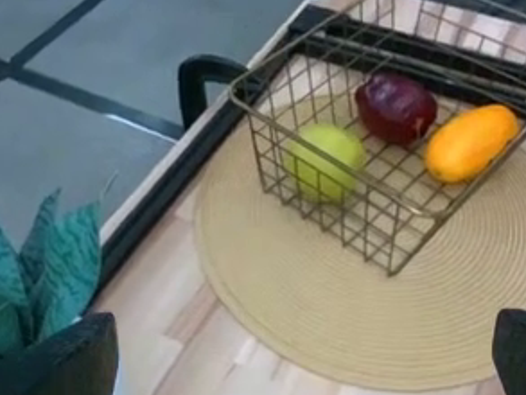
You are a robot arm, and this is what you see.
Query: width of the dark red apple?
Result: about 3.3 inches
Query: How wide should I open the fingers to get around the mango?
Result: about 2.2 inches
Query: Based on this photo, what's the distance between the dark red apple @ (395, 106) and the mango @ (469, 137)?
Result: about 3.1 inches
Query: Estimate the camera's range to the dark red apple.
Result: about 23.3 inches
